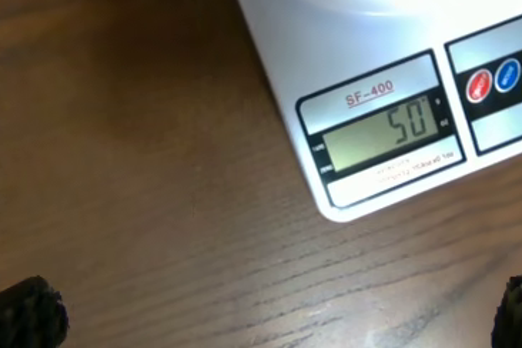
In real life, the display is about 5 cm long.
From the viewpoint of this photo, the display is 21 cm away.
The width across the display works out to 2 cm.
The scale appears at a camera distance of 21 cm.
